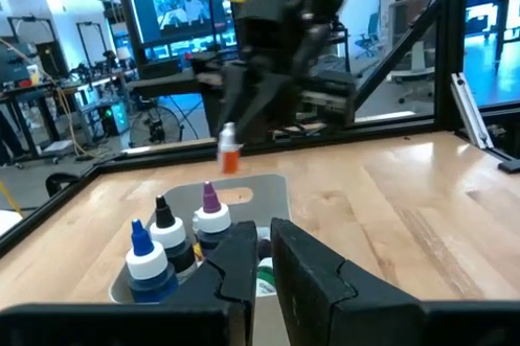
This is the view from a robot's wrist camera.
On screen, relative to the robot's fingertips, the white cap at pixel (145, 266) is lower.
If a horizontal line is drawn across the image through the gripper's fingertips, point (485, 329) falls below it.
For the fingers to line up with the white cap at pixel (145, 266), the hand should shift 7 centimeters to the left.
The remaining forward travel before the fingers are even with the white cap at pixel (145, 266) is 10 centimeters.
